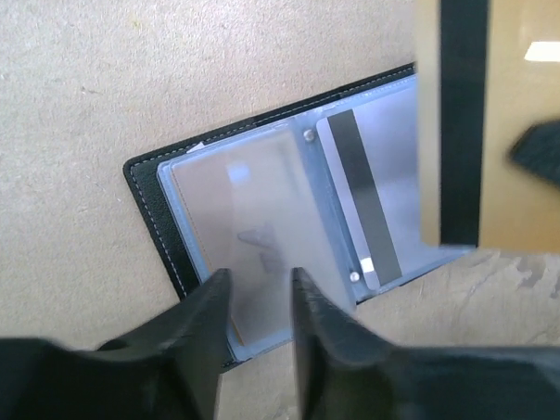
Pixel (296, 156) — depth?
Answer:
160 mm.
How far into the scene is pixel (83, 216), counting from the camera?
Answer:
146 mm.
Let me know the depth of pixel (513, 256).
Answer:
210 mm.
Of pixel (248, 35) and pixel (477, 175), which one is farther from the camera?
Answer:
Pixel (248, 35).
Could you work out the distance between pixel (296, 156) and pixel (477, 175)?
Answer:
75 mm.
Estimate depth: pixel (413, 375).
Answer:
31 mm.
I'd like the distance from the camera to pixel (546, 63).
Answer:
93 mm.
